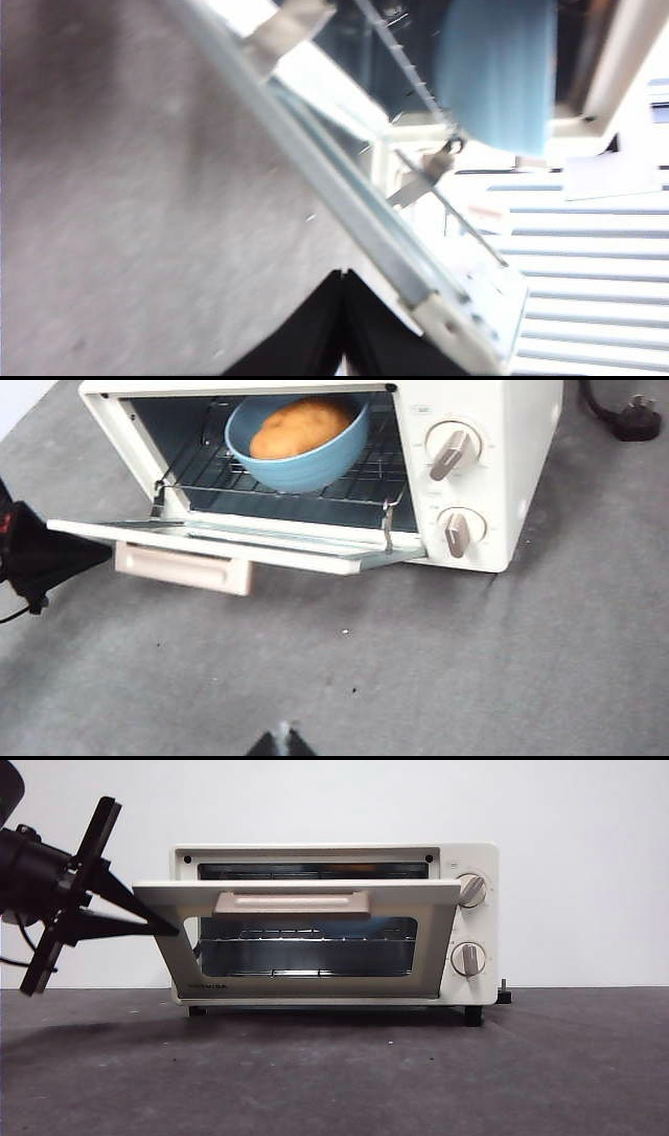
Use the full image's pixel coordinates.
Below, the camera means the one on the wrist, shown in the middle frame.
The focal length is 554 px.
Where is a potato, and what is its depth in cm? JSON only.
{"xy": [300, 427], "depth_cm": 43.3}
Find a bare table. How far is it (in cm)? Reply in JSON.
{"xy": [472, 690], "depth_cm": 43.4}
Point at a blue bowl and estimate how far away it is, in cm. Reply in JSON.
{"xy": [298, 453], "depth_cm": 43.4}
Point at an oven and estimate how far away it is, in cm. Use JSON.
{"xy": [497, 454], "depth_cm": 36.4}
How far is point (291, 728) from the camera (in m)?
0.46
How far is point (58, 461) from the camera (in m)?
0.86
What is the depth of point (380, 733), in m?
0.44
